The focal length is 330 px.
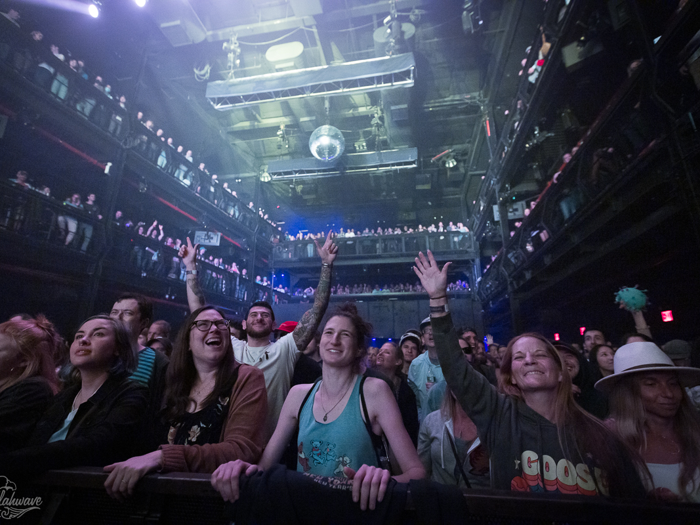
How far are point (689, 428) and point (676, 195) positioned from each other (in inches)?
131

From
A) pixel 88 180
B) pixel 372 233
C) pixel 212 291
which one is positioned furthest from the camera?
pixel 372 233

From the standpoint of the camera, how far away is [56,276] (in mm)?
8301

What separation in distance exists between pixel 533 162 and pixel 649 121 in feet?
19.3

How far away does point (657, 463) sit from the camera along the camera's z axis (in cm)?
156

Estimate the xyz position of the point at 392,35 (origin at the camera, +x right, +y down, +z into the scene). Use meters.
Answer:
(1.29, -6.85, 10.01)

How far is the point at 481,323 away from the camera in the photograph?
1468 cm

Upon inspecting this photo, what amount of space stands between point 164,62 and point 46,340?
14.4 metres

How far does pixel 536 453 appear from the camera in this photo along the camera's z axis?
1.50 metres

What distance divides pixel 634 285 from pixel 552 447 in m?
6.84

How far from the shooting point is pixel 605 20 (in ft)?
16.7

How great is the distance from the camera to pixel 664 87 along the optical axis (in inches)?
147

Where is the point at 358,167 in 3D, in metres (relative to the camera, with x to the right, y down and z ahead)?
(0.39, -4.28, 14.96)

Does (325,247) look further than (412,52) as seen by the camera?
No

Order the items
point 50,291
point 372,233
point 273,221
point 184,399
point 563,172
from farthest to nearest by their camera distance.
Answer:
point 273,221
point 372,233
point 50,291
point 563,172
point 184,399

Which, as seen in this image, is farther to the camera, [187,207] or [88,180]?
[187,207]

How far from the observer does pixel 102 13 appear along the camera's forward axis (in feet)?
34.3

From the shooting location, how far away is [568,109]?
7.32 metres

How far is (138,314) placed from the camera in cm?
260

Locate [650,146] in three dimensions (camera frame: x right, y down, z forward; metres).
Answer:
(3.56, -1.37, 3.94)

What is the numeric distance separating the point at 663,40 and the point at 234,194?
54.4 ft

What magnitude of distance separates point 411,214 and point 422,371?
1914 centimetres
